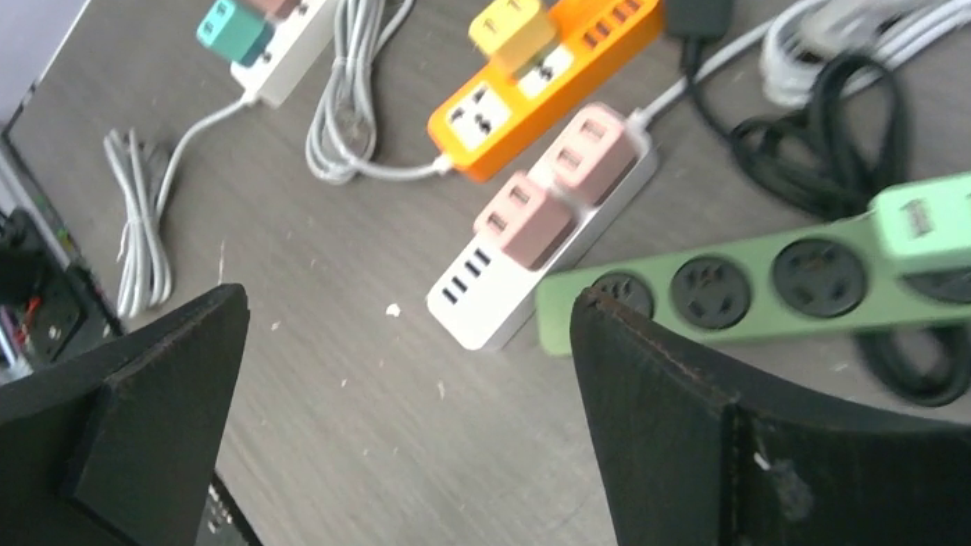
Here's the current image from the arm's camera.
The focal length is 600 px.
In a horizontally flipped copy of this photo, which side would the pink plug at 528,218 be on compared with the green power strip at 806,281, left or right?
right
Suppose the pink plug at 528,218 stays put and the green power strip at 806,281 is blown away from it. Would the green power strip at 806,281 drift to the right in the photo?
yes
